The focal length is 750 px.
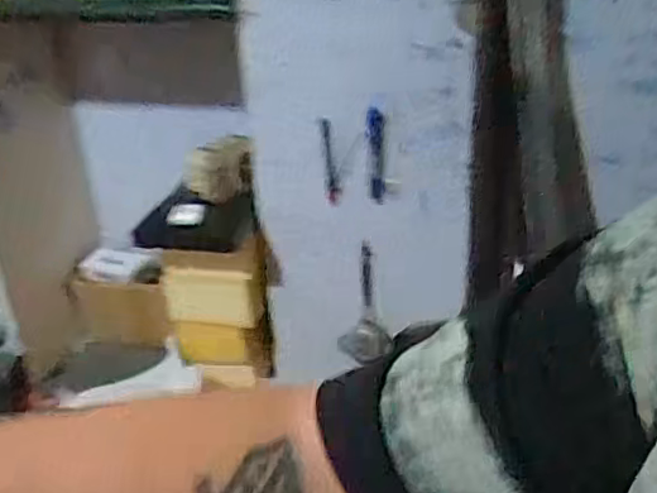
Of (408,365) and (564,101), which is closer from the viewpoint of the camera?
(408,365)

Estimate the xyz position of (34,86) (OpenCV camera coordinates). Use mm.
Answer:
(-495, -269, 1270)

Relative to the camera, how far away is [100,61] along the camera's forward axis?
1241 mm

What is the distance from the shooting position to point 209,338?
4.034 feet

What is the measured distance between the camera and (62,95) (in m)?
1.328

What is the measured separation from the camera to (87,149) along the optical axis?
1.508m

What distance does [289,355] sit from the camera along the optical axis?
4.232ft

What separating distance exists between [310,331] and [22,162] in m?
0.674

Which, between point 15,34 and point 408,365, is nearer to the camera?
point 408,365

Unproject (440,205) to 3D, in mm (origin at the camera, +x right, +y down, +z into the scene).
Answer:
(179, -66, 1203)

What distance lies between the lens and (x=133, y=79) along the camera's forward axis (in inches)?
51.62

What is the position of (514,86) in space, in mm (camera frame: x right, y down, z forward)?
(318, -272, 1284)

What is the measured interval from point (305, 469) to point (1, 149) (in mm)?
1241

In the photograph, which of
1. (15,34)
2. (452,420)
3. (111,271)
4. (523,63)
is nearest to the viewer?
(452,420)

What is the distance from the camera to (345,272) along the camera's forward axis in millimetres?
1220

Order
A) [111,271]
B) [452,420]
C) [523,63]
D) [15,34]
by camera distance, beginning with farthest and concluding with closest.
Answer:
1. [111,271]
2. [523,63]
3. [15,34]
4. [452,420]

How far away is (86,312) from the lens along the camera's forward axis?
137.4cm

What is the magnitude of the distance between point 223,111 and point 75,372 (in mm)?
552

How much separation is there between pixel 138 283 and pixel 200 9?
1.780 ft

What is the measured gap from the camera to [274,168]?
118.1 cm

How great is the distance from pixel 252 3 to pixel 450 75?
305 mm

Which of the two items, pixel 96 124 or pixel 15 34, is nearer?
pixel 15 34
